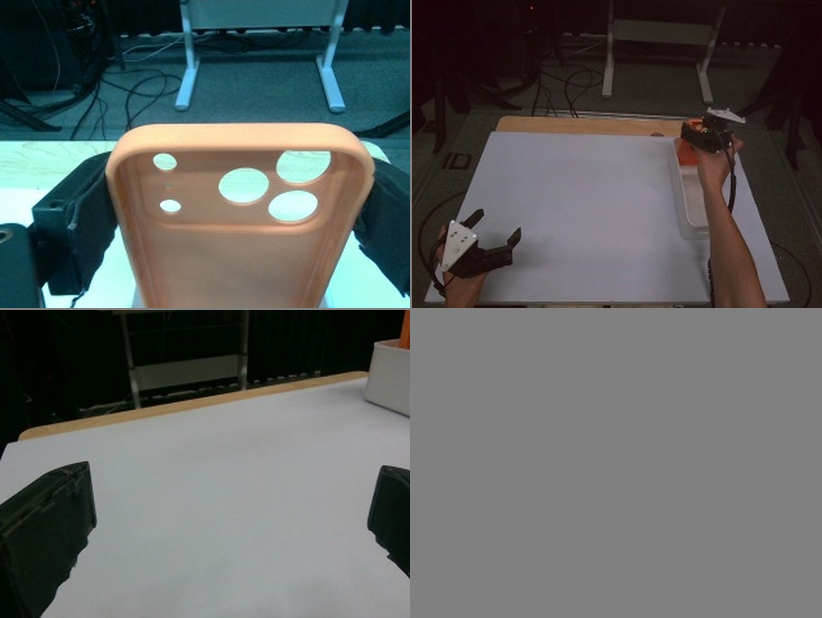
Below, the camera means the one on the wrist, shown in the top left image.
Which would the camera see as farther away: the orange phone case seen at <240, 226> or point <77, 109>?
point <77, 109>
Identify the one closer to the camera: point <13, 88> or point <108, 90>.
point <13, 88>
Estimate the distance that separates the orange phone case seen at <240, 226> and point <121, 133>. I need it in feet.
4.3 feet
In this photo, does point <68, 71> lie less than 11 feet from the point the shot was taken from? (yes/no)
yes
What distance is there between point <68, 71> and point <46, 253> (feet)?
5.1 feet
How far away from the viewer does point <46, 253> sit (feet)?
0.2 feet
How far off is point <78, 89> from whoever took this picture (feet)?
5.1 feet
